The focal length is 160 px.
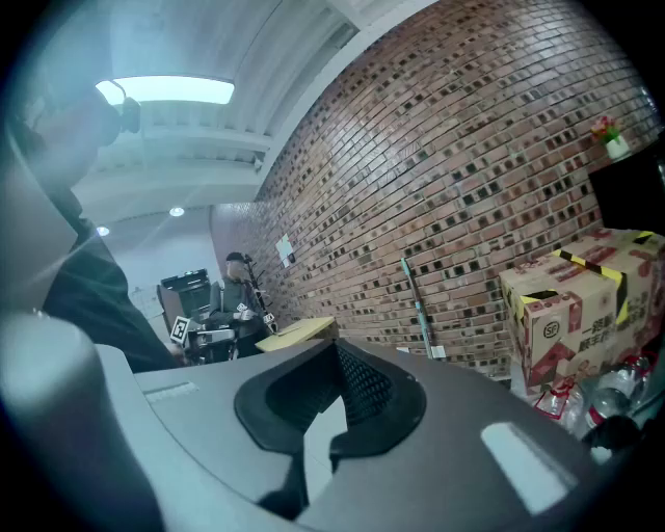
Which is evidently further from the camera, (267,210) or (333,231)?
(267,210)

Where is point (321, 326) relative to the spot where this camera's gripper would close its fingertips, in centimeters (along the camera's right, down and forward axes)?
(-9.1, 47.5, 115.3)

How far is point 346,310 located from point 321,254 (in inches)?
20.26

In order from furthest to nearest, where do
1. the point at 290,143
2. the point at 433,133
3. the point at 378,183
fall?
the point at 290,143 > the point at 378,183 > the point at 433,133

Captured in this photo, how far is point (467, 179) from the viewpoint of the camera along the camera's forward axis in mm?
540

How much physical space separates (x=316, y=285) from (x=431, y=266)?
0.999m

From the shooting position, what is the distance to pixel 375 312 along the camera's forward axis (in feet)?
3.506

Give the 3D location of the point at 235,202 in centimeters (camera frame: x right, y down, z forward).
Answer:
(-137.9, -87.6, 191.2)

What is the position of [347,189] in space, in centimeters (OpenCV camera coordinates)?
(9.8, -50.8, 100.2)

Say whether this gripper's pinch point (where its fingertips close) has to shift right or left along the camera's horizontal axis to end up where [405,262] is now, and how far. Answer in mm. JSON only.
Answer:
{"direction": "right", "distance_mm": 420}

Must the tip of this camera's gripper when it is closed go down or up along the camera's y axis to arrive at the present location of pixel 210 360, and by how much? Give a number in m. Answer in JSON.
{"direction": "down", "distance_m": 0.193}

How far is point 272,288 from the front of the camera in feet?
7.172

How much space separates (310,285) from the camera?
1.528 m

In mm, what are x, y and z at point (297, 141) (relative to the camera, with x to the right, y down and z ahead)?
(-329, -1133, 1213)

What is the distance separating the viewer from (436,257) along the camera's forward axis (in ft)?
2.385

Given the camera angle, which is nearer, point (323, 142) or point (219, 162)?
point (323, 142)

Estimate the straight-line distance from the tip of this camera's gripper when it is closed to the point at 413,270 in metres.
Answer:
0.858

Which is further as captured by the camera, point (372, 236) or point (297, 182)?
point (297, 182)

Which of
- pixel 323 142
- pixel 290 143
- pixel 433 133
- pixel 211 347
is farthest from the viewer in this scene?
pixel 290 143

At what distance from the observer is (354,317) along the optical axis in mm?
1218

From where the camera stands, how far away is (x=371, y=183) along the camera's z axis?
87.7cm

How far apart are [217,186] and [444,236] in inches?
88.88

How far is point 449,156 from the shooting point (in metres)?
0.560

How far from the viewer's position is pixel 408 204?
763 millimetres

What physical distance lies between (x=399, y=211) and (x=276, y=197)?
1.362 metres

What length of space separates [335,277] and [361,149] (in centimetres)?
95.5

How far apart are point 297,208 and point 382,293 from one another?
3.473 feet
